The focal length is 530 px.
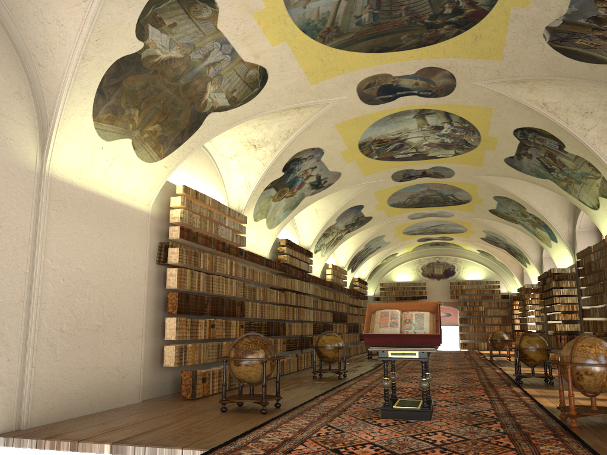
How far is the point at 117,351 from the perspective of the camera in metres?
10.3

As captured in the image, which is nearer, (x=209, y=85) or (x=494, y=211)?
(x=209, y=85)

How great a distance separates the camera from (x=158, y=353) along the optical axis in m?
11.9

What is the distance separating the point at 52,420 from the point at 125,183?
464cm

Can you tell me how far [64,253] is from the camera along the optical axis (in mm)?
9024

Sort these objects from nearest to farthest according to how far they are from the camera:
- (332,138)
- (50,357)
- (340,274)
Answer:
1. (50,357)
2. (332,138)
3. (340,274)

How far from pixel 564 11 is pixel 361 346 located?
994 inches

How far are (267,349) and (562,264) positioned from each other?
17.5 metres

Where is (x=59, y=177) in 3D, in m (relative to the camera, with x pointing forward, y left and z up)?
(8.98, 4.17, 1.04)

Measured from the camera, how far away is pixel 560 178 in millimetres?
16184

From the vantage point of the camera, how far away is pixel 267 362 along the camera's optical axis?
9740 millimetres

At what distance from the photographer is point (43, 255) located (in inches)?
336

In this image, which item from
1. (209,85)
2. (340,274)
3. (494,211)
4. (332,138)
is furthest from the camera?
(340,274)

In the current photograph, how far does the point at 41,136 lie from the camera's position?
8.73m

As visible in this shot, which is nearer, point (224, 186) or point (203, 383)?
point (203, 383)

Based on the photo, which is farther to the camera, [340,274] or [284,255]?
[340,274]

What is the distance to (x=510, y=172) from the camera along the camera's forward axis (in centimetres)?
1825

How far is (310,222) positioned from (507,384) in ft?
36.8

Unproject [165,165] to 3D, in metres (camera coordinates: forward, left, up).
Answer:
(11.64, 3.05, 1.60)

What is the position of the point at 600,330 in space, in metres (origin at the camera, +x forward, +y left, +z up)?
(14.14, -8.00, -2.48)

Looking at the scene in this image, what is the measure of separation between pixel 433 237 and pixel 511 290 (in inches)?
295

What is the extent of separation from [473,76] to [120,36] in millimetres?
7916

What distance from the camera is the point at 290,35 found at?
10395mm
